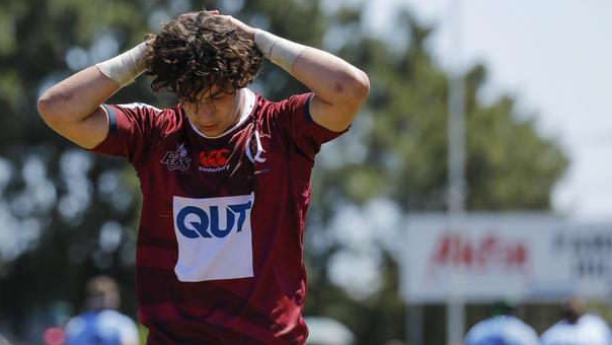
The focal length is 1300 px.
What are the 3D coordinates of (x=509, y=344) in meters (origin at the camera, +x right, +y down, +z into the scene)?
(2.12, 1.80, 13.60)

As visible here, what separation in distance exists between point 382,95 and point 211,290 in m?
42.5

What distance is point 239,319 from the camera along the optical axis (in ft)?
13.8

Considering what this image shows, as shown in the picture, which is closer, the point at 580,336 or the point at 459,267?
the point at 580,336

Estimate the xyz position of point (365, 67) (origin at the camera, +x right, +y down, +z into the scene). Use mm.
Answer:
(1919, -3395, 42058)

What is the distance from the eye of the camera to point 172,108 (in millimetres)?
4697

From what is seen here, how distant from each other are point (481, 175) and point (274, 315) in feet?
165

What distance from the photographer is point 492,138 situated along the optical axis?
5333 cm

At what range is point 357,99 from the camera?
4.28 m

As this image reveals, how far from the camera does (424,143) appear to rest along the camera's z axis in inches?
1953

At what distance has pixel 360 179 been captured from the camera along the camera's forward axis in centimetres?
4273

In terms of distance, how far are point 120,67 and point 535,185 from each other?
56.2 meters

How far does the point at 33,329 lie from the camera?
139ft

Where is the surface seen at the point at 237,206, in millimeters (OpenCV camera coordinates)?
(-225, 112, 4273)

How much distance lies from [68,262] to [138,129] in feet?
114

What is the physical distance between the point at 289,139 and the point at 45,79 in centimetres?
3351

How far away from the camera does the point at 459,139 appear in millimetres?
43982

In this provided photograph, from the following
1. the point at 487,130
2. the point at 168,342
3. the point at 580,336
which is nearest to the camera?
the point at 168,342

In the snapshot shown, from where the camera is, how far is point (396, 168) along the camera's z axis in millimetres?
48792

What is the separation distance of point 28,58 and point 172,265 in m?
33.2

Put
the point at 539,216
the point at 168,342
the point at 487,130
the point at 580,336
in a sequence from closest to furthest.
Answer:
1. the point at 168,342
2. the point at 580,336
3. the point at 539,216
4. the point at 487,130

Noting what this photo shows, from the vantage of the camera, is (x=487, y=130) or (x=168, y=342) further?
(x=487, y=130)

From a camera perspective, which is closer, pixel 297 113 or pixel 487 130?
pixel 297 113
